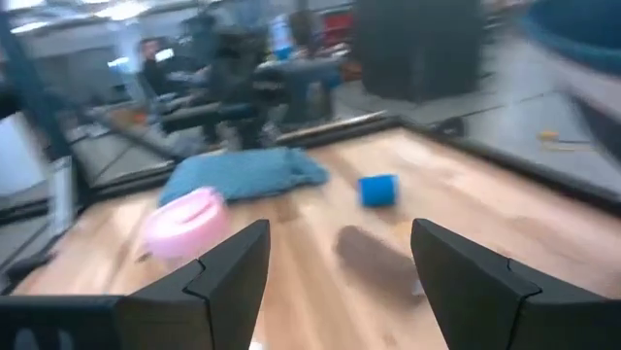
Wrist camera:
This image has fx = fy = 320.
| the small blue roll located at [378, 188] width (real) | 5 centimeters |
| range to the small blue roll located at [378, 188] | 45 centimeters |
